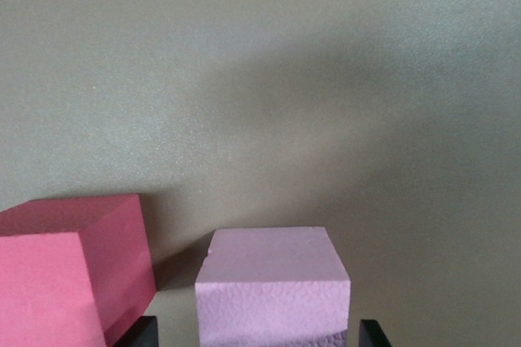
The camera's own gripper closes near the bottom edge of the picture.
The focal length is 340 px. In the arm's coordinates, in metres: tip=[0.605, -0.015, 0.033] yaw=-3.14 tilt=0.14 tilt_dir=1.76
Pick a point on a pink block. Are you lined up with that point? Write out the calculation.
Pink block: at (273, 313)
Going straight down, the gripper lands at: (259, 337)
Gap right in the image ≈ 0.008 m
Gap up in the image ≈ 0.026 m
Image right, in the arm's axes = (cos(yaw), sin(yaw)) = (cos(-3.14), sin(-3.14)) = (-1.000, -0.002)
Image up, in the arm's axes = (-sin(yaw), cos(yaw)) = (0.002, -1.000)
Move = gap right × image right + gap up × image up = 0.008 × (-1.000, -0.002) + 0.026 × (0.002, -1.000) = (-0.008, -0.026) m
Target = tip + move = (0.605, -0.015) + (-0.008, -0.026) = (0.597, -0.041) m
Distance to move = √((-0.008)² + (-0.026)²) = 0.027 m
Lined up (within 0.02 m)? 0.027 ≥ 0.02, so no
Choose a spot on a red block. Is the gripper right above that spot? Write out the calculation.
Red block: at (66, 283)
Going straight down, the gripper lands at: (259, 337)
Gap right in the image ≈ -0.072 m
Gap up in the image ≈ 0.041 m
Image right, in the arm's axes = (cos(yaw), sin(yaw)) = (cos(-3.14), sin(-3.14)) = (-1.000, -0.002)
Image up, in the arm's axes = (-sin(yaw), cos(yaw)) = (0.002, -1.000)
Move = gap right × image right + gap up × image up = -0.072 × (-1.000, -0.002) + 0.041 × (0.002, -1.000) = (0.072, -0.041) m
Target = tip + move = (0.605, -0.015) + (0.072, -0.041) = (0.677, -0.056) m
Distance to move = √(0.072² + (-0.041)²) = 0.083 m
Lined up (within 0.02 m)? 0.083 ≥ 0.02, so no
